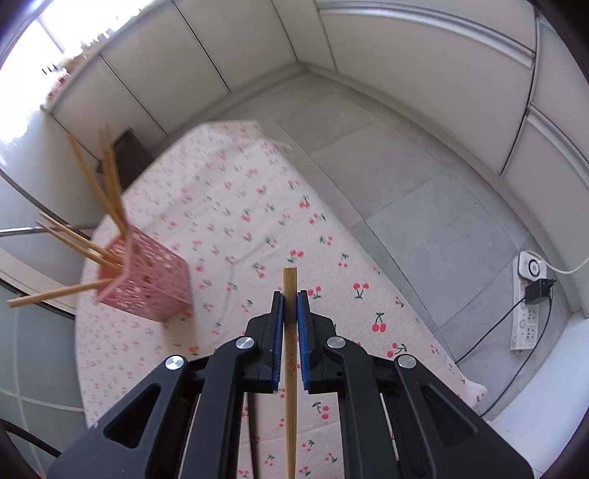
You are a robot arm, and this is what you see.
I'd like to know how much farther the point at (192, 67) is than the flat-sided bamboo chopstick located at (290, 369) from where the camera is. Give it in centimetres. No need to be exact. Answer in a sentence.
The difference in camera distance, the point at (192, 67) minus the flat-sided bamboo chopstick located at (290, 369), is 65 cm.
Determine whether the point at (239, 305) is located at a distance greater than 40 cm from the camera. Answer yes or no.
No
Is it more than 40 cm from the camera to the point at (159, 303)? Answer yes or no.
No
Depth estimate for the point at (477, 233), please. Give it in centimetres. No need to be exact. Answer in a sentence.
Along the camera's viewing axis, the point at (477, 233) is 40 cm out.
Work out how far the point at (441, 362) is from the camera's viewpoint. Give it in centimetres. No need to be exact. Answer in a sentence.
Measured from the camera, the point at (441, 362) is 14 cm away.
Are the camera and the point at (172, 335) less than 10 cm apart? Answer yes or no.
No
Can you tell how far the point at (122, 321) is from the camera in centimetres? No need to be exact. Tell me briefly.
The point at (122, 321) sits 28 cm from the camera.
Work out how far the point at (192, 67) is from the flat-sided bamboo chopstick located at (290, 369). Give it in centimetres. No need to be exact. Answer in a sentence.
Between the point at (192, 67) and the flat-sided bamboo chopstick located at (290, 369), the distance is 121 cm.
